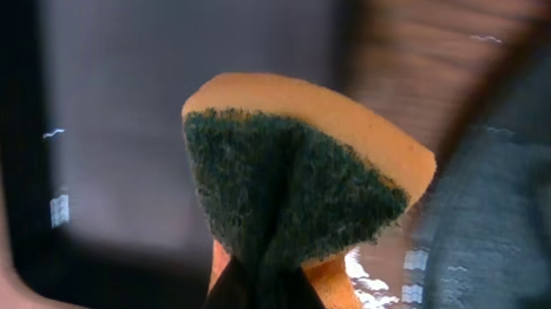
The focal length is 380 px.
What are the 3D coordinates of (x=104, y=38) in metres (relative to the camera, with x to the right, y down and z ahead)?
(-0.099, -0.067, 0.215)

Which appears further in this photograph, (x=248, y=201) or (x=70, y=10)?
(x=70, y=10)

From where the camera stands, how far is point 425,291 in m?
0.220

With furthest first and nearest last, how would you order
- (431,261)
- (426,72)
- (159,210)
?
(159,210) > (431,261) > (426,72)

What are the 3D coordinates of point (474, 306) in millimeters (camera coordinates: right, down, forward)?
(109, 83, 215)

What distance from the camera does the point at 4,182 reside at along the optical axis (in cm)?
20.9

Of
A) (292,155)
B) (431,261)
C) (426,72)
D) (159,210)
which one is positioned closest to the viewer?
(292,155)

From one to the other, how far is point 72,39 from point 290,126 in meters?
0.198

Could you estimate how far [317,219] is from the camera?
80 mm

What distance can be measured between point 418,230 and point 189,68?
0.507 ft

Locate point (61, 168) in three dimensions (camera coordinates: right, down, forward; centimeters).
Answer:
(-13.9, 0.9, 24.5)

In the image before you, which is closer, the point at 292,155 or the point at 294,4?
the point at 292,155

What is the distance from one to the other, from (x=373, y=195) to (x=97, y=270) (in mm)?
233

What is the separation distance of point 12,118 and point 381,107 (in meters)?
0.200

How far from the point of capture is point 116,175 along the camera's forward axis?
24.0 cm

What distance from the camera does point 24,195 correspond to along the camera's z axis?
0.222 metres

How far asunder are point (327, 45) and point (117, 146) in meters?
0.140

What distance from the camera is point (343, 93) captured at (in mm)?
199

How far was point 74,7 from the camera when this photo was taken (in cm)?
21.3

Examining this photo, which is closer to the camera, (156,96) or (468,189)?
(468,189)

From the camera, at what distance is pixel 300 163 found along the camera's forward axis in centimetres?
7.9

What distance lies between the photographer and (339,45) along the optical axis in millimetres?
192

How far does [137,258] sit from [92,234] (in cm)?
3.5
